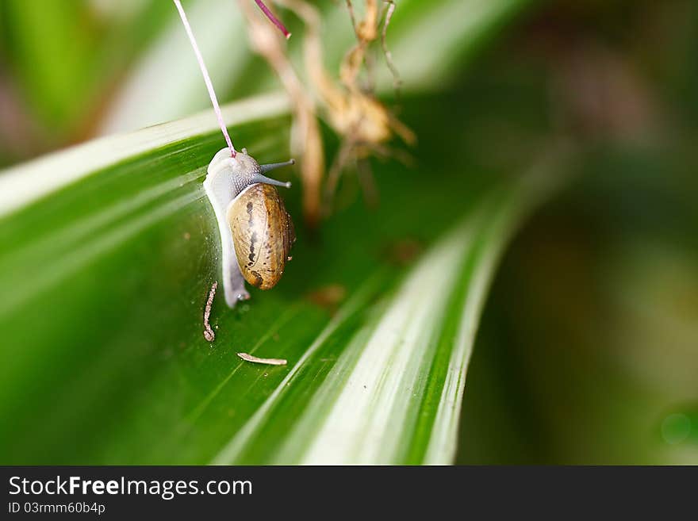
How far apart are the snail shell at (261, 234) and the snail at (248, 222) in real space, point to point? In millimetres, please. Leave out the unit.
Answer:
2
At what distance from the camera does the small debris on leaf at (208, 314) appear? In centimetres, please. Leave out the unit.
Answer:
8.2
